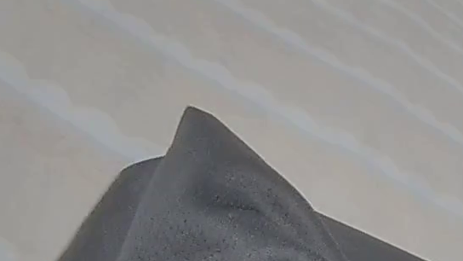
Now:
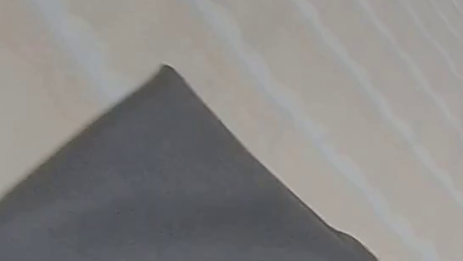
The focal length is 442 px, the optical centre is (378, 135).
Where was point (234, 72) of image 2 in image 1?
out of view
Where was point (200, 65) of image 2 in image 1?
out of view
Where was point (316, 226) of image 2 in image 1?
out of view
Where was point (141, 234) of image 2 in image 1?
out of view
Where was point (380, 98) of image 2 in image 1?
out of view
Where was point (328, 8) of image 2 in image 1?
out of view
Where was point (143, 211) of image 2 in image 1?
out of view
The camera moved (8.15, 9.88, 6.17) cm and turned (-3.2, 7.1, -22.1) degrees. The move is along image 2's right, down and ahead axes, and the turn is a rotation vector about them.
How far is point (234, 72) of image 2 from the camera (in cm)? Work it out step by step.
Match in image 1: out of view, so can't triangulate
Estimated depth ≈ 22.2 cm
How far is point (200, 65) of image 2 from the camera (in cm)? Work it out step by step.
Match in image 1: out of view, so can't triangulate
Estimated depth ≈ 20.6 cm
